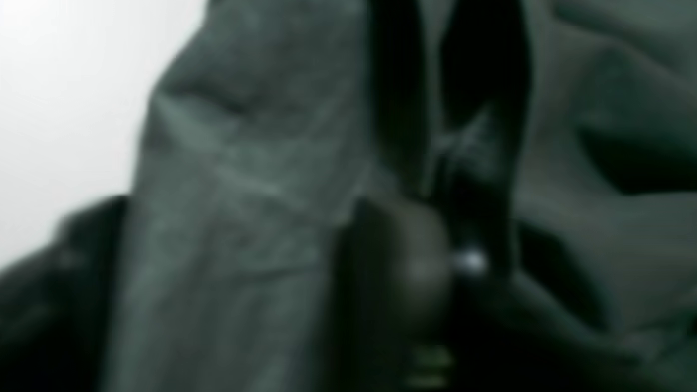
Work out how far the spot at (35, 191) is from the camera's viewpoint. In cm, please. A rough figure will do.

about 11 cm

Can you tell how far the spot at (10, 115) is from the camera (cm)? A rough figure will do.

about 10 cm

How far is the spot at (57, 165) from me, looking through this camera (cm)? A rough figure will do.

about 11 cm

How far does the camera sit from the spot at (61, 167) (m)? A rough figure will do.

about 0.11 m

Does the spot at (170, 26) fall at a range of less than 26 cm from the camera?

yes

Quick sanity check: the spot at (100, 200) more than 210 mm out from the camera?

no

